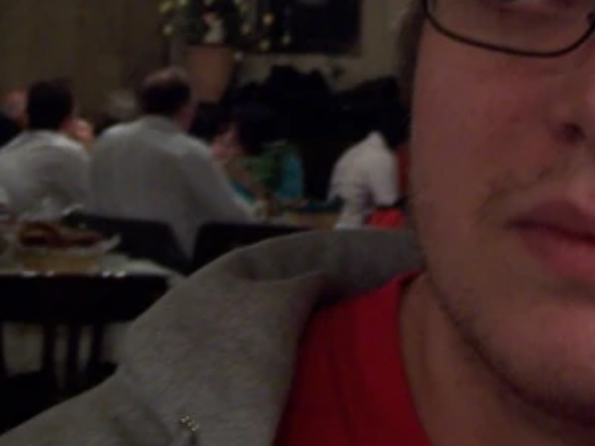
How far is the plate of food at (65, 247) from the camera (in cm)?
434.4
